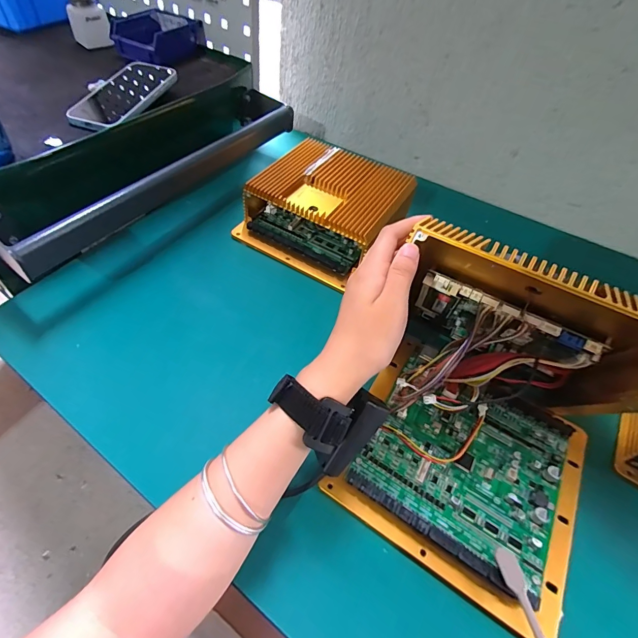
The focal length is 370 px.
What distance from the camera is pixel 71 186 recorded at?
43.5 centimetres

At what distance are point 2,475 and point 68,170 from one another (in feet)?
2.998

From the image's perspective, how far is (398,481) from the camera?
0.325 meters

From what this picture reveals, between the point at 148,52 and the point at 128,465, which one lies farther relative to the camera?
the point at 148,52

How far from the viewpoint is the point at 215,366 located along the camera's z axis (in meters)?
0.392

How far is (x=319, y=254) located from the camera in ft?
1.556

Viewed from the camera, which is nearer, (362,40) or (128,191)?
(128,191)

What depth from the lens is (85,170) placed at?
0.434 metres

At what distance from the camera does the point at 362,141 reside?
0.646 metres

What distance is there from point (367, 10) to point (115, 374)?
58.0cm

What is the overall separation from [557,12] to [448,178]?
9.23 inches

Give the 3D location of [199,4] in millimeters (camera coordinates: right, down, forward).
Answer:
(-187, -493, 536)

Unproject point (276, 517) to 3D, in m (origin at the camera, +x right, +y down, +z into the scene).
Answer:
(-0.036, 0.158, 0.308)

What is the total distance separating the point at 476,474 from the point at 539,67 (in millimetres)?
476

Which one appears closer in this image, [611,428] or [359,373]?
[359,373]

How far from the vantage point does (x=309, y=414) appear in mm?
255

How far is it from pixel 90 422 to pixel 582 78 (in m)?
0.656

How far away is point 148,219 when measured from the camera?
50.5 centimetres

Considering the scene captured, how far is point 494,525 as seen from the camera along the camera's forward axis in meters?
0.314

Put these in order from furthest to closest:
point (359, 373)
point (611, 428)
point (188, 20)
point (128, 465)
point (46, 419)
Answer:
point (46, 419) → point (188, 20) → point (611, 428) → point (128, 465) → point (359, 373)

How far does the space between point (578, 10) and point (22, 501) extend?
4.523 ft

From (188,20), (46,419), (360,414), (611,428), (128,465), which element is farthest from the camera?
(46,419)

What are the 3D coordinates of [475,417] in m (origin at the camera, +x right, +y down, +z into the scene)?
(0.143, 0.089, 0.365)
